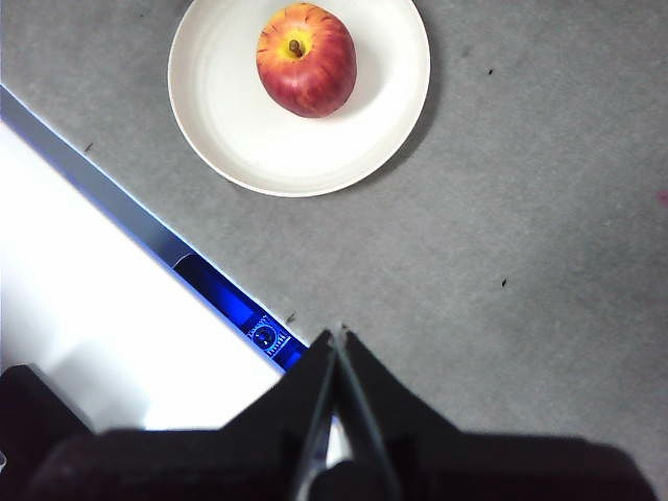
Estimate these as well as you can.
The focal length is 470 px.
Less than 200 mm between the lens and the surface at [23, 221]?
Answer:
No
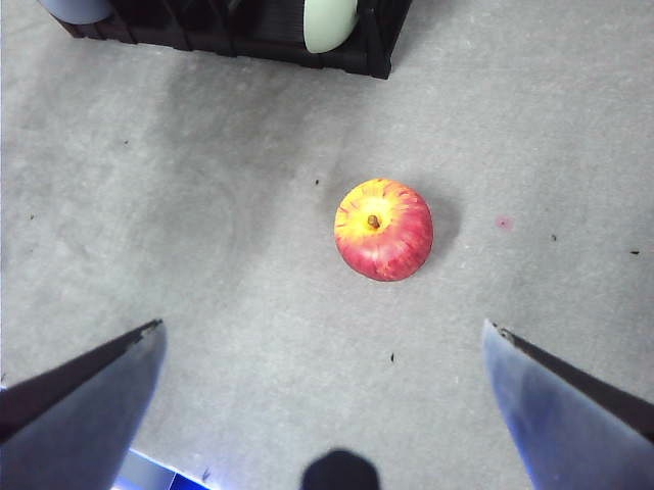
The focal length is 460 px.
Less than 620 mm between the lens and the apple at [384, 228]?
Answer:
Yes
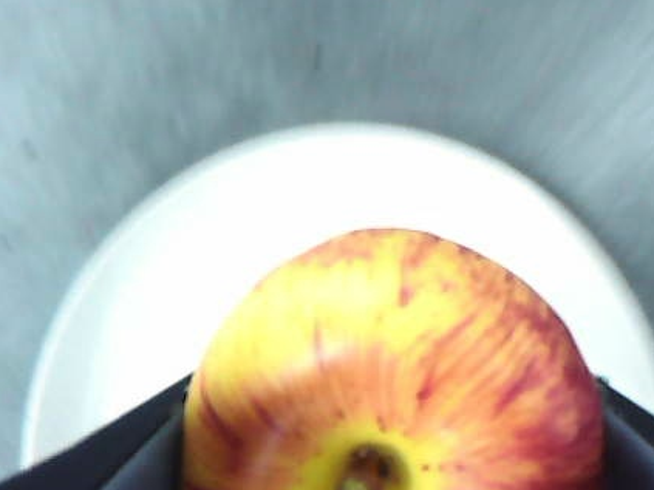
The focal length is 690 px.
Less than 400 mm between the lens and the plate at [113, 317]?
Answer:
Yes
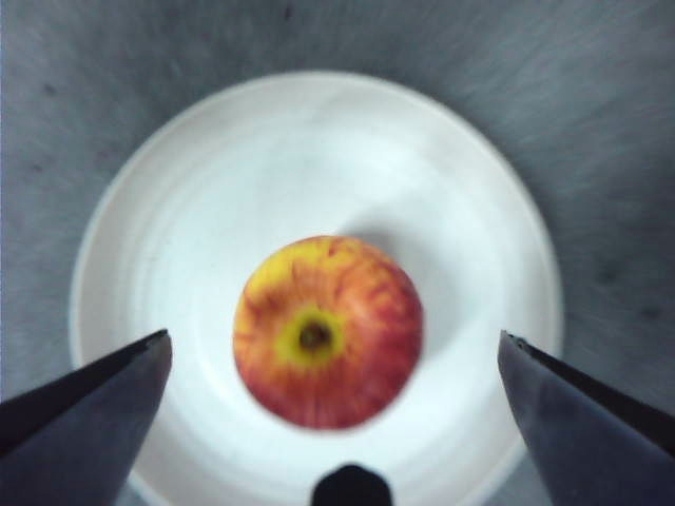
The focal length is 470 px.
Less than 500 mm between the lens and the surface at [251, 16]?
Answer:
Yes
